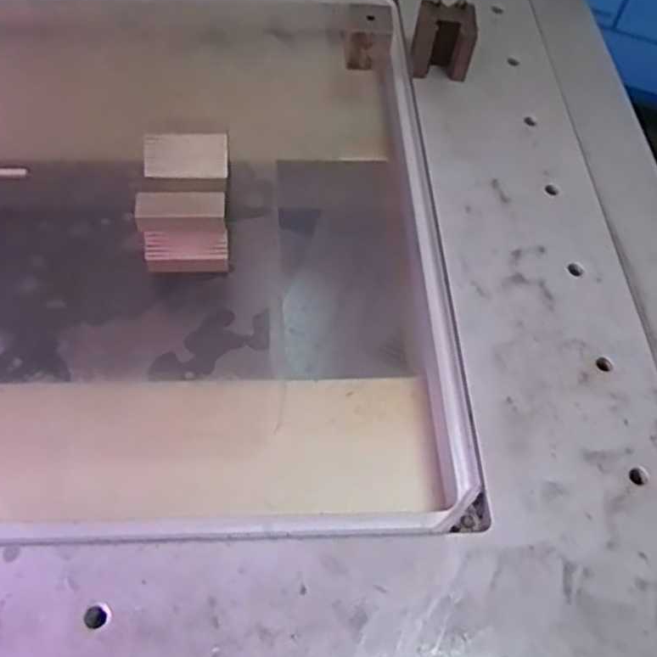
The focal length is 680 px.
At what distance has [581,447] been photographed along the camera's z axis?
285 millimetres

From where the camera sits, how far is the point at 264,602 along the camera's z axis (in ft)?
0.81

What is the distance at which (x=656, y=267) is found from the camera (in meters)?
0.33

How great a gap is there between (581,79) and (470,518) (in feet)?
0.88

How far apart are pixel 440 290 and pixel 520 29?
208 millimetres

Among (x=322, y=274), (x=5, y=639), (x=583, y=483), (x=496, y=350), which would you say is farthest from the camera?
(x=322, y=274)

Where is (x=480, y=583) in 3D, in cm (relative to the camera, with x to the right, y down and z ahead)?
(5.5, 9.3, 25.7)

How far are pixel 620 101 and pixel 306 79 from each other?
0.18m

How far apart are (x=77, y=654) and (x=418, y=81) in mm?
326

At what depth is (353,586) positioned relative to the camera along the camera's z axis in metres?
0.25

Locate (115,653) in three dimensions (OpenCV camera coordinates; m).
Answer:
(-0.072, 0.110, 0.234)

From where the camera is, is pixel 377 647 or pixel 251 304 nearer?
pixel 377 647

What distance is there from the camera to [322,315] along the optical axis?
53.7 cm

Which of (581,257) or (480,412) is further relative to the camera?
(581,257)

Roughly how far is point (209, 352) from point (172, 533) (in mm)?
76

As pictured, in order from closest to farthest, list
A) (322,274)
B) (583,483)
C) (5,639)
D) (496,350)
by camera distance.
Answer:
(5,639)
(583,483)
(496,350)
(322,274)

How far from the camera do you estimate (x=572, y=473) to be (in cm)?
27.9

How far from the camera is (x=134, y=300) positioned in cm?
30.2

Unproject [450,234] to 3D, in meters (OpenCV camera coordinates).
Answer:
(0.060, -0.046, 0.335)

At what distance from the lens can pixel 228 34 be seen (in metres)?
0.41

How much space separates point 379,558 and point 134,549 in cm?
9.1

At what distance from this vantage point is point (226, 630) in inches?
9.49

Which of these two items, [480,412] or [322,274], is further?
[322,274]
